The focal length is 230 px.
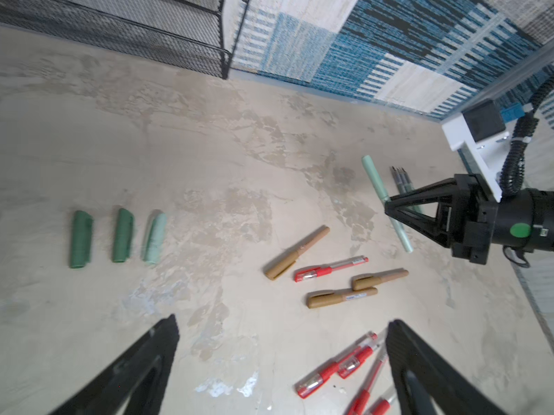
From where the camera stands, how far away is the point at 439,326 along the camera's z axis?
43.2 centimetres

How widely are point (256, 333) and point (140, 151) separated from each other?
0.898 feet

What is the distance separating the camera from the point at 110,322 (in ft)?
0.816

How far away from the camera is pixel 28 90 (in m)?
0.291

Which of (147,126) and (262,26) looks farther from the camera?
(262,26)

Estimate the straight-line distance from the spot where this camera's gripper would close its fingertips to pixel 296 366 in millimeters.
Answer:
258

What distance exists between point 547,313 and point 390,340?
86.1cm

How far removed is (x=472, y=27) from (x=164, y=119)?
0.661 meters

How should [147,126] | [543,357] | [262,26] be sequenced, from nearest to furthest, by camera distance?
[147,126]
[262,26]
[543,357]

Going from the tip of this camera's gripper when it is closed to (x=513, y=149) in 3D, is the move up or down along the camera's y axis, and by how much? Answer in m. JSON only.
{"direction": "up", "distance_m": 0.100}

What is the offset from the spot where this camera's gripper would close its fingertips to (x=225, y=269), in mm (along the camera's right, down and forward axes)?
(-69, 29, 217)

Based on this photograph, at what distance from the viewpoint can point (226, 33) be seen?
0.409 m

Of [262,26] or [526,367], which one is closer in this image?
[262,26]

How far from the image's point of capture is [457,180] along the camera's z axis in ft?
0.872

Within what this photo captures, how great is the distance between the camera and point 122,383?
6.8cm

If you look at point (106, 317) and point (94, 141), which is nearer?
point (106, 317)

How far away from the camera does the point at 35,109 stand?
0.287 meters

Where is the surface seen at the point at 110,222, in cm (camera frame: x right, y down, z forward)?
(-19.6, 1.6, 27.9)

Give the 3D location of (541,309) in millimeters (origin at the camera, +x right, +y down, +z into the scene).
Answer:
(701, 252, 612)

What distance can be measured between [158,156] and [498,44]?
796 mm

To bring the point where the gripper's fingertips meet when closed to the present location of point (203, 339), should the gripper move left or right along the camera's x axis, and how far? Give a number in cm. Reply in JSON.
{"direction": "left", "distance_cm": 8.6}

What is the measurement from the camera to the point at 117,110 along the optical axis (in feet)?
1.072

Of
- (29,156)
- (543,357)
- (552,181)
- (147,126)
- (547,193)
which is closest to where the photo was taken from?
(547,193)

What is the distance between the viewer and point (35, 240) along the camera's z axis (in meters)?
0.246

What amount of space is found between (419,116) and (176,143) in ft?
2.302

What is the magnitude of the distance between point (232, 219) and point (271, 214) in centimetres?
6.2

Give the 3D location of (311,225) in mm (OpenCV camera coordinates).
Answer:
(58, 28, 392)
